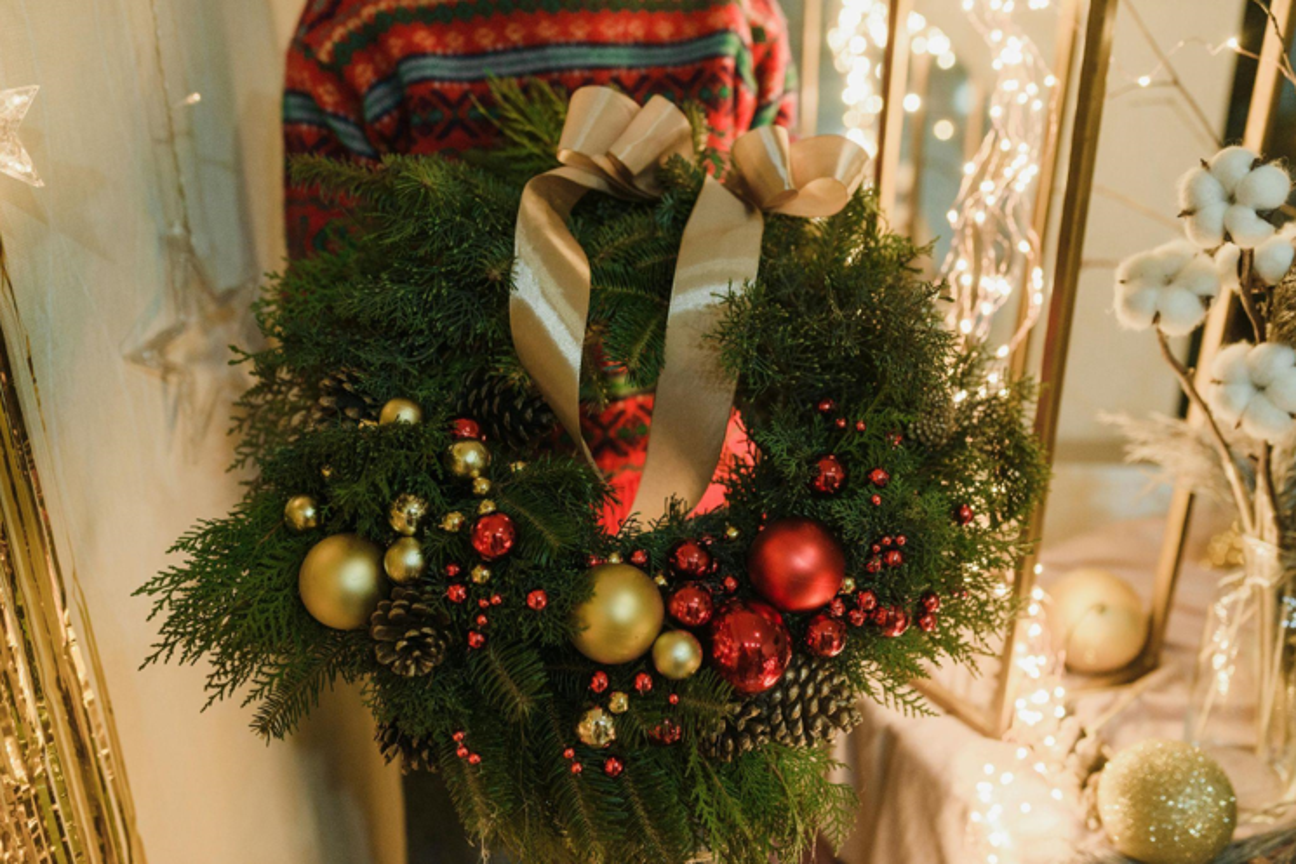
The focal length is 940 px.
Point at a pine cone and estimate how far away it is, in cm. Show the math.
Position in the image: (790, 711)
Edge pixels: (707, 748), (849, 685)
Apparent size = √((849 - 707)² + (748 - 685)²) = 155 px
Physical size ≈ 8.3 cm
Distance = focal length · physical size / apparent size = 940 · 8.3 / 155 = 50.3 cm
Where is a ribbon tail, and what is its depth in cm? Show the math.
Position in the image: (698, 355)
Edge pixels: (663, 515), (726, 192)
Apparent size = √((726 - 663)² + (515 - 192)²) = 329 px
Physical size ≈ 19.6 cm
Distance = focal length · physical size / apparent size = 940 · 19.6 / 329 = 56.0 cm
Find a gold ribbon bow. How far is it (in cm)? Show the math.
Position in the image: (698, 282)
Edge pixels: (632, 508), (688, 122)
Apparent size = √((688 - 632)² + (508 - 122)²) = 390 px
Physical size ≈ 23.4 cm
Distance = focal length · physical size / apparent size = 940 · 23.4 / 390 = 56.4 cm
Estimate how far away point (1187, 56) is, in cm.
80.3
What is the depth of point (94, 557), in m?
0.560
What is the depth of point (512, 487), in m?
0.507
